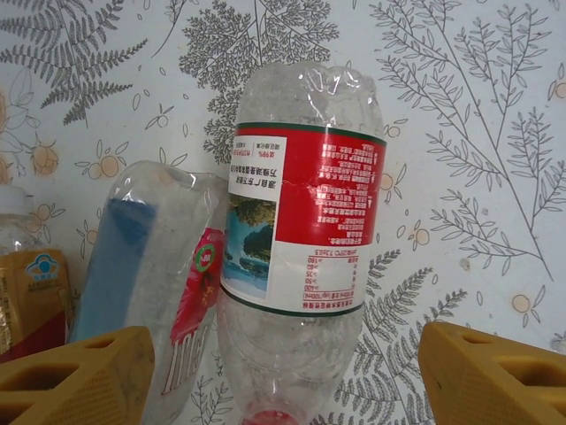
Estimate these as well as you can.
what is distance of the spot at column 420, row 167 to the camera
I need it in inches. Just the number.
=> 7.0
Distance from camera to the spot at column 385, row 40 minus distance to the red-label bottle seen at column 305, row 239: what is it? I need it in inches. Just the number.
=> 2.5
Work out which of the spot at column 363, row 286 and the spot at column 548, row 249 is closer to the camera.
=> spot at column 363, row 286
How far from the camera would you say the spot at column 384, row 251 is? I need it in inches. Just the number.
=> 7.1
Depth to the spot at column 545, row 224, please. I need it in inches. Just the number.
=> 6.6
i need the depth for the spot at column 480, row 56
I need it in inches. Just the number.
=> 6.9
Kindly provide the distance between the spot at column 363, row 286 and the red-label bottle seen at column 305, row 239. I need it in inches. Just the number.
=> 1.3
